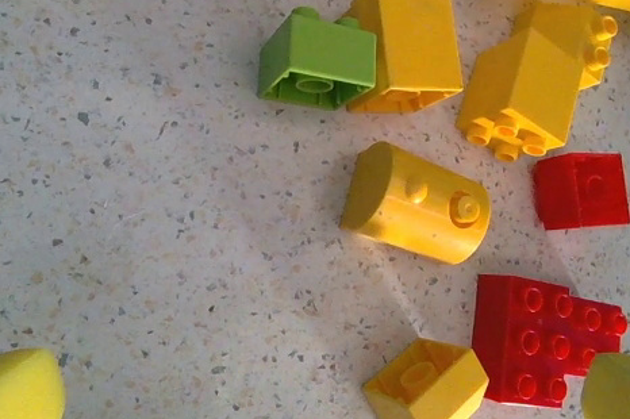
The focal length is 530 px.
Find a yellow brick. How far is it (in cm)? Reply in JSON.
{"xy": [411, 18], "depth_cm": 18.5}
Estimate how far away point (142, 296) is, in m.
0.167
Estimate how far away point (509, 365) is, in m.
0.198
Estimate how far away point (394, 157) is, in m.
0.179
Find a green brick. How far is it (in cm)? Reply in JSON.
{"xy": [318, 64], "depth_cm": 16.8}
